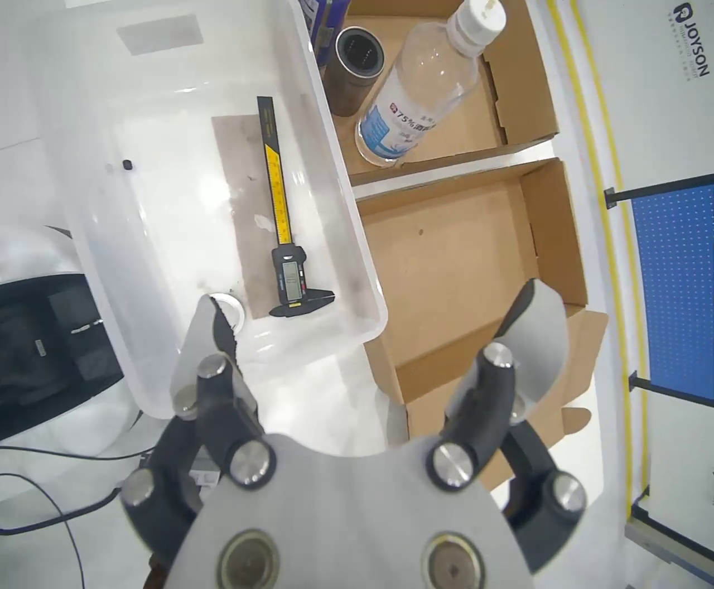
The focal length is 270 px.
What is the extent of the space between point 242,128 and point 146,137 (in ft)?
0.305

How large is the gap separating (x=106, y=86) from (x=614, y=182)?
8.814ft

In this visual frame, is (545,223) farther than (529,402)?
Yes

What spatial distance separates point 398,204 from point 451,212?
0.085 metres

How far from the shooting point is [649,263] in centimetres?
174.7

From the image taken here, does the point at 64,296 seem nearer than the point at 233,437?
No

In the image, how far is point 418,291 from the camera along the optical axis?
0.352m

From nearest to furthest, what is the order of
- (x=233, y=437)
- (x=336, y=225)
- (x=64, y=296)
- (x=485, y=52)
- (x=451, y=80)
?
(x=233, y=437) < (x=451, y=80) < (x=336, y=225) < (x=485, y=52) < (x=64, y=296)

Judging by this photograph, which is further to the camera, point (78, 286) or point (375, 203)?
point (78, 286)

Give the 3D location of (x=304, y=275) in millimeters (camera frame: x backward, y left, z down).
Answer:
(-287, 55, -9)

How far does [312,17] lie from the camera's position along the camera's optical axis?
0.229m

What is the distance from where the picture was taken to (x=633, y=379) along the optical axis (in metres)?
1.982

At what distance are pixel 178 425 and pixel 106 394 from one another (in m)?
0.732

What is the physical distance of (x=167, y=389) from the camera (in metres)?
0.196

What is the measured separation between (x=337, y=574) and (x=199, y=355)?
7.3 cm

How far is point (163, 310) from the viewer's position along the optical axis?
0.847 feet

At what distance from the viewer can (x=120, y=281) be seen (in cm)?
19.3

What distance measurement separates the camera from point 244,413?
73 millimetres

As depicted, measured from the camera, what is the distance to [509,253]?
0.399 m

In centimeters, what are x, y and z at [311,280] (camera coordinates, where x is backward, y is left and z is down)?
(-30.6, 5.0, -0.4)

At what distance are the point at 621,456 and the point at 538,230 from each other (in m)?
2.874

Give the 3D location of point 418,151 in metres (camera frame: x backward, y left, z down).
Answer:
(-0.340, -0.081, -0.172)

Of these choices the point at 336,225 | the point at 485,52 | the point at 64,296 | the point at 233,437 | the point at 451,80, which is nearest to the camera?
the point at 233,437
